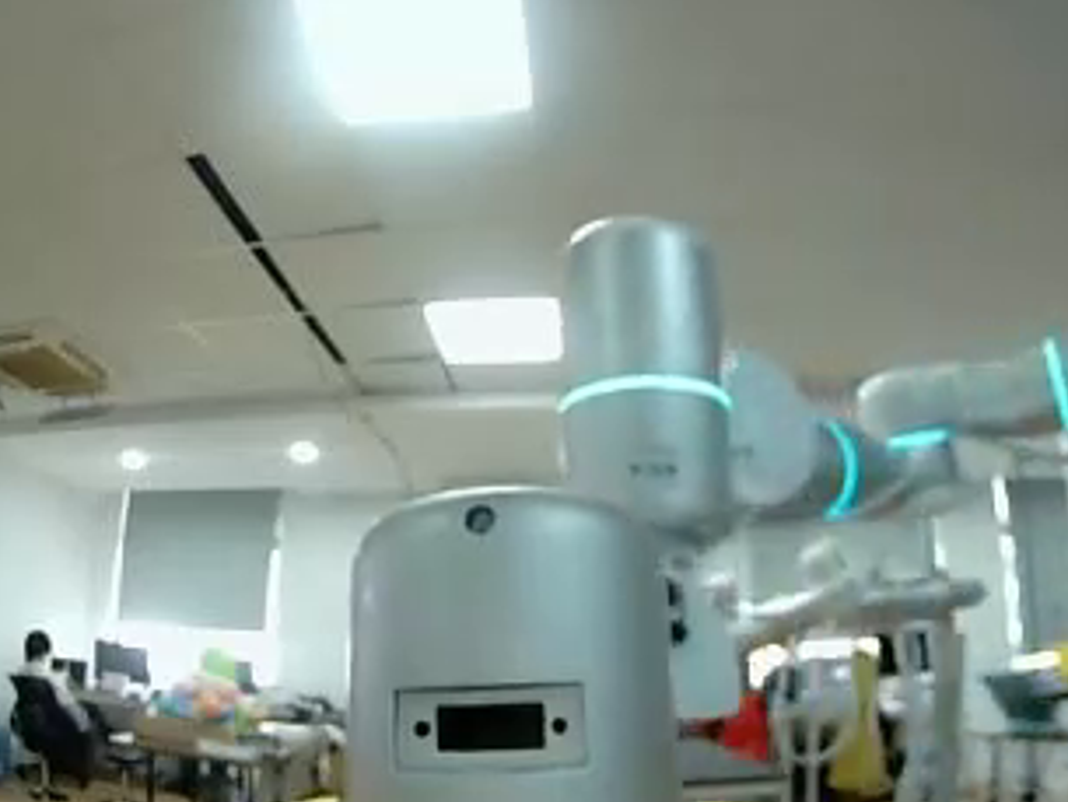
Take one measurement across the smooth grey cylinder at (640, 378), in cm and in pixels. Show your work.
Real span ≈ 8.2 cm
Edges: (569, 378), (719, 378)
Span in pixels = 719 − 569 = 150 px
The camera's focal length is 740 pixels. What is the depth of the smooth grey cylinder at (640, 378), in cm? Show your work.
Distance from the camera = focal length × real span / span in pixels = 740 × 8.2 / 150 = 40.5 cm
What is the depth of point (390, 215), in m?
2.651
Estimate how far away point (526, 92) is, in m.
1.970
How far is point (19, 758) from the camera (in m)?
4.143
